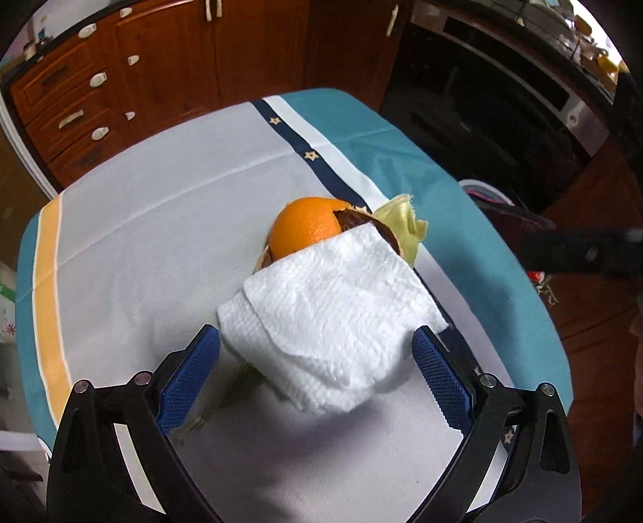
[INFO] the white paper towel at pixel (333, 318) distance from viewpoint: 12.2cm.
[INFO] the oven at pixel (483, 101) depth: 40.5cm.
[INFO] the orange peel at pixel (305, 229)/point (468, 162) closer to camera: The orange peel at pixel (305, 229).
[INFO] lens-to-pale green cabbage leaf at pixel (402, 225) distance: 17.5cm.
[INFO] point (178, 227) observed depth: 19.8cm.
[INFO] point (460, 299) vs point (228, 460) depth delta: 7.4cm.
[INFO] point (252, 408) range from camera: 14.2cm.
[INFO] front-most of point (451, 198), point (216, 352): Point (216, 352).
